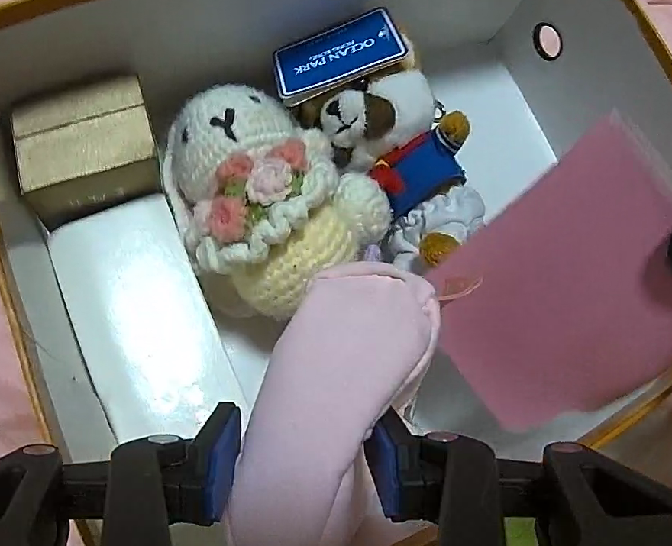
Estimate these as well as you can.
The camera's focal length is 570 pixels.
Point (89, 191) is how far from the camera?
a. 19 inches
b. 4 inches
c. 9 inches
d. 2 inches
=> c
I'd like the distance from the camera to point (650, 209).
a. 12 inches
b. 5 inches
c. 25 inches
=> b
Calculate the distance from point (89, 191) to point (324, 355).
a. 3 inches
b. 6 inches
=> b
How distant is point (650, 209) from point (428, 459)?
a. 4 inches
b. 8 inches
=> a
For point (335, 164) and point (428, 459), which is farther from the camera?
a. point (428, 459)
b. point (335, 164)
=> b
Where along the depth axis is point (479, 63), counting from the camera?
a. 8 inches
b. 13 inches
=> b
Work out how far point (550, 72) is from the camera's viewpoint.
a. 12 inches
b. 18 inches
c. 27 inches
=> a
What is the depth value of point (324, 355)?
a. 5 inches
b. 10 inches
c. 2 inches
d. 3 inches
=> a
